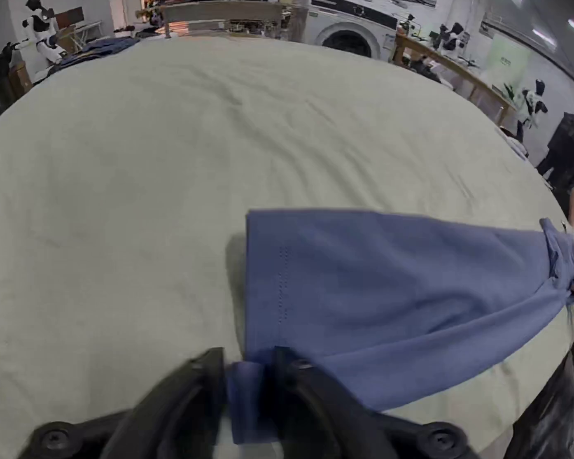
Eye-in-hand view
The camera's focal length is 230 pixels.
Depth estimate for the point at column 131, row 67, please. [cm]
Approximately 35.8 centimetres.
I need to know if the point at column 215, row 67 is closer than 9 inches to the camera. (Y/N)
N
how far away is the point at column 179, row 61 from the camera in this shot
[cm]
Estimated at 38.2 centimetres.
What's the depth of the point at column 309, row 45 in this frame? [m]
I'd estimate 0.667 metres.
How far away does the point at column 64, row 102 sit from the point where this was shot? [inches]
Approximately 9.9 inches.
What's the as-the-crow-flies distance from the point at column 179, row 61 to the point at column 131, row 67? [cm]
About 11.3 centimetres apart.
